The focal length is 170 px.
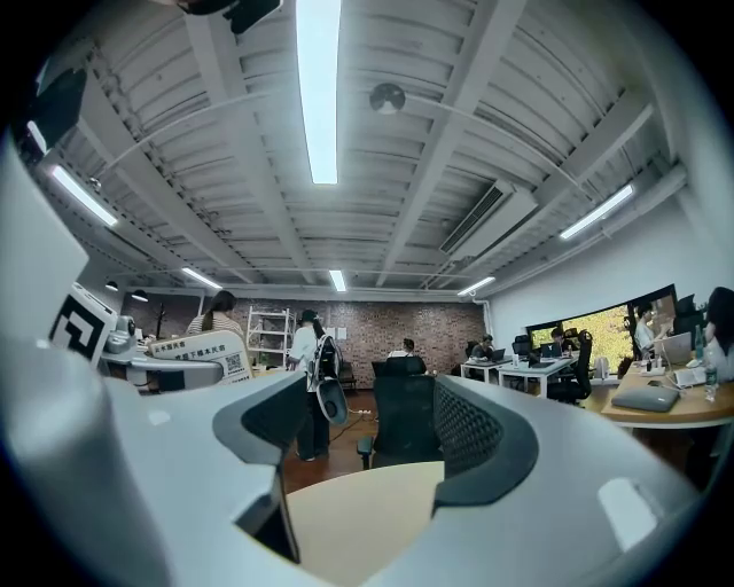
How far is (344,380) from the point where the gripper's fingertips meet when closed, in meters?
4.126

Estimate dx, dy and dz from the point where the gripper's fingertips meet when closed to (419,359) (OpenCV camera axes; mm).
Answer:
(412, 507, 1239)

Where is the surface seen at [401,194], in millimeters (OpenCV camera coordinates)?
(388, -1175, 1925)

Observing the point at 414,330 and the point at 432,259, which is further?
the point at 414,330

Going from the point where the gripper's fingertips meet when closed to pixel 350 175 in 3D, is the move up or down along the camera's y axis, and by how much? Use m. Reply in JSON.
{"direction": "up", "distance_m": 1.302}

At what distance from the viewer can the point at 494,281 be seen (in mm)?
3809

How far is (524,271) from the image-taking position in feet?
9.268

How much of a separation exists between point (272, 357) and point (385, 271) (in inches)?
128.63

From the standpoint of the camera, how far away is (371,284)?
457.5cm

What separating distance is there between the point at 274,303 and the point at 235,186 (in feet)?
10.850

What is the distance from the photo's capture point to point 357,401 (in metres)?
3.090

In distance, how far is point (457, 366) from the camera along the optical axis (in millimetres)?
4112

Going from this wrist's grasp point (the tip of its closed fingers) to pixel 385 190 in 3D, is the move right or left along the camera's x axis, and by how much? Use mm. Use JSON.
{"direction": "right", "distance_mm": 196}

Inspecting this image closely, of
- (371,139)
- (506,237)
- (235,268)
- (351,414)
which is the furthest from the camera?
(235,268)

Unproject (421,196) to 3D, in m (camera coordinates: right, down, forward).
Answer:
(0.529, -0.974, 1.618)

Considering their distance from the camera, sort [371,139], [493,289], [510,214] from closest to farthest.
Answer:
[371,139], [510,214], [493,289]

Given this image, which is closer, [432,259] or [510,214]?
[510,214]

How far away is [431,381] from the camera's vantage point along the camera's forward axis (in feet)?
3.921

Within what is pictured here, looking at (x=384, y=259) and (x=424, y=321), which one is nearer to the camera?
(x=384, y=259)

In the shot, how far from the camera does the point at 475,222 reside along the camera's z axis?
1.880 meters

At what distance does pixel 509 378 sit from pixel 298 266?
528.5cm

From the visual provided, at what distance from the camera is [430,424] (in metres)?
1.009

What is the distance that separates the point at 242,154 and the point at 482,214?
2.496 m

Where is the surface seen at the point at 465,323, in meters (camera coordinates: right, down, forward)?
(2.749, 0.942, 4.617)

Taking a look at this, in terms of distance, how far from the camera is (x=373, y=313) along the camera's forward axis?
451.6 cm

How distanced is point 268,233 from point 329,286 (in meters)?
2.141

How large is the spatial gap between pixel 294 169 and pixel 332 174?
83.9 cm
